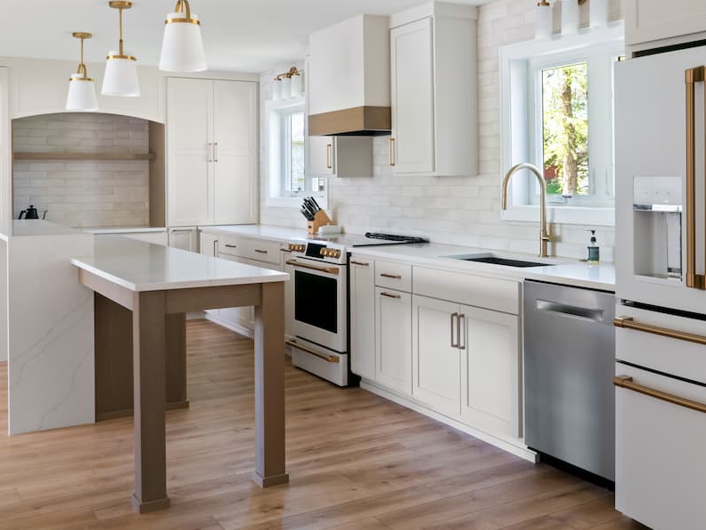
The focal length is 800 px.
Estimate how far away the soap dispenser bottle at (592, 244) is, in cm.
395.9
